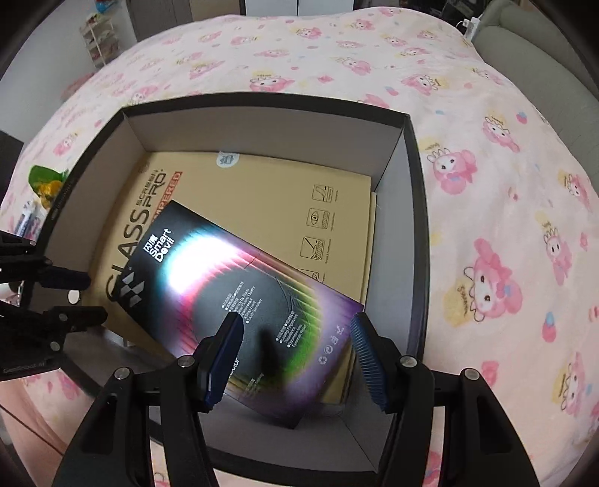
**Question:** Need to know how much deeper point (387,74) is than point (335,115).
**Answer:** Around 18.2 cm.

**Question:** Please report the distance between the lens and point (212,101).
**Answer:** Around 16.4 cm.

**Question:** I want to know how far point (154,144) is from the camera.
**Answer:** Around 22.0 cm.

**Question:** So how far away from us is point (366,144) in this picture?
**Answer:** Around 17.9 cm.

